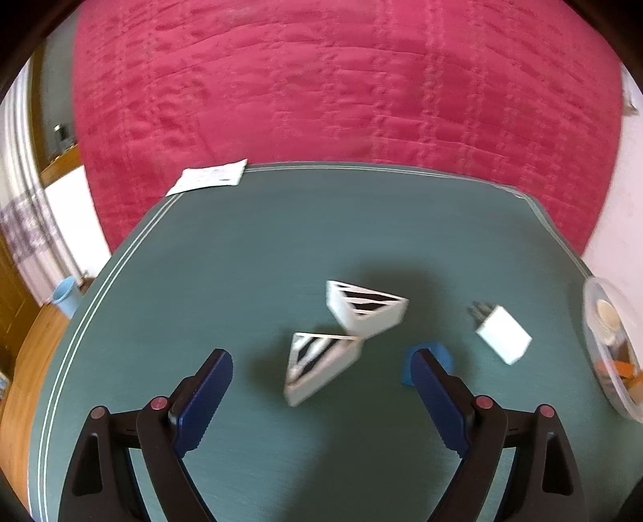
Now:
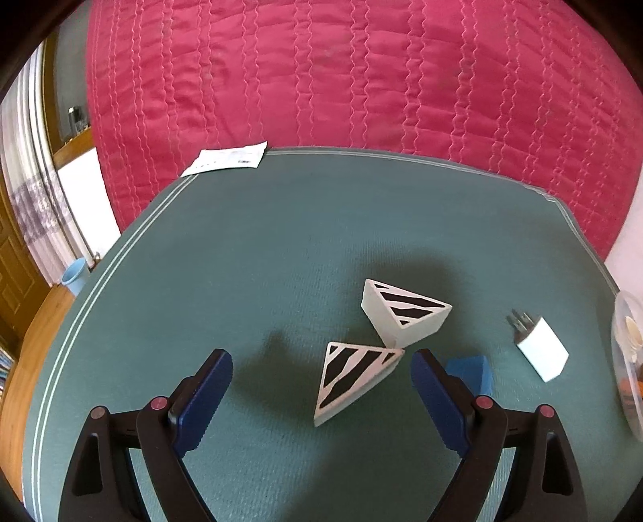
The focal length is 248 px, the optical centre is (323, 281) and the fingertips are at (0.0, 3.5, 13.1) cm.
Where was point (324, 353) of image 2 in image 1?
[291, 341]
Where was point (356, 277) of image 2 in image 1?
[323, 280]
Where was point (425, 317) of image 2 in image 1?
[381, 309]
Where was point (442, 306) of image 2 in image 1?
[397, 299]
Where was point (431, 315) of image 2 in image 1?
[387, 308]
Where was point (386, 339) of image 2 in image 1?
[348, 330]
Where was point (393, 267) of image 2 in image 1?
[358, 269]
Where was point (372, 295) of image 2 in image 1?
[333, 294]
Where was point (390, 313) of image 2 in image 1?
[349, 308]
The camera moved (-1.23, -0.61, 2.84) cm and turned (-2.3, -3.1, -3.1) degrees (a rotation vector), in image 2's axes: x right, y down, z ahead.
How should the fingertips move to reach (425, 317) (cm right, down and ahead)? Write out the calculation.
Match in image 1: (381, 309)
Lens distortion: too large to triangulate
Depth: about 13.6 cm
Right of the camera: about 6.0 cm
Down from the camera: about 2.1 cm
From the fingertips = (right, down, depth) - fingertips = (6.0, 2.1, 13.6) - (0.0, 3.5, 13.1) = (6.0, -1.4, 0.5) cm
If I closed now, would that point be between the fingertips? no
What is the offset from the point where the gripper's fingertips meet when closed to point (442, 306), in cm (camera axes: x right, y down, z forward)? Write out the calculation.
Match in image 1: (397, 299)
Lens distortion: too large to triangulate
Depth: about 14.0 cm
Right of the camera: about 7.3 cm
Down from the camera: about 1.5 cm
From the fingertips = (right, down, depth) - fingertips = (7.3, 1.5, 14.0) - (0.0, 3.5, 13.1) = (7.3, -2.0, 0.9) cm
If I closed now, would that point be between the fingertips? no
